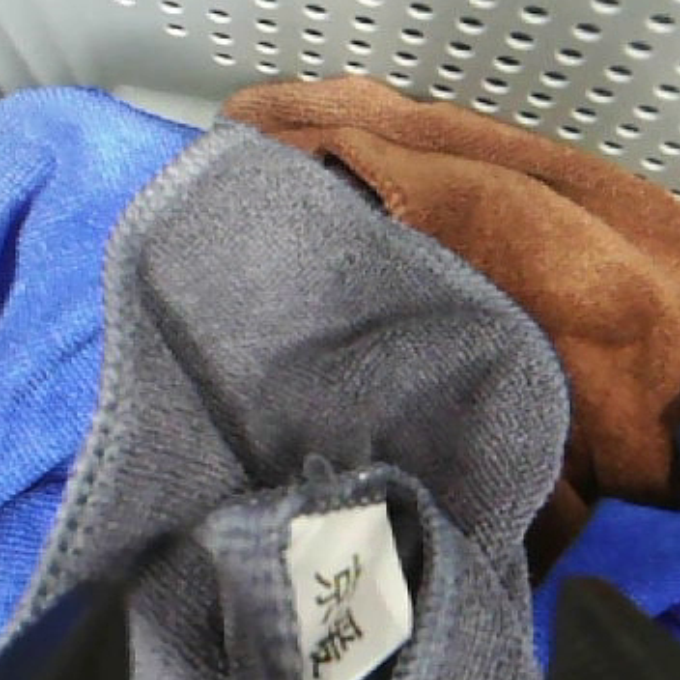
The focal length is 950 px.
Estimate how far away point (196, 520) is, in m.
0.146
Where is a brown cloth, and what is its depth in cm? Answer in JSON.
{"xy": [655, 300], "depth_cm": 21.8}
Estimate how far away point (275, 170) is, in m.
0.177
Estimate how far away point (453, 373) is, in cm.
17.4
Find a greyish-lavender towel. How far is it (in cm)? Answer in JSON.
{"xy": [308, 358], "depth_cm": 17.2}
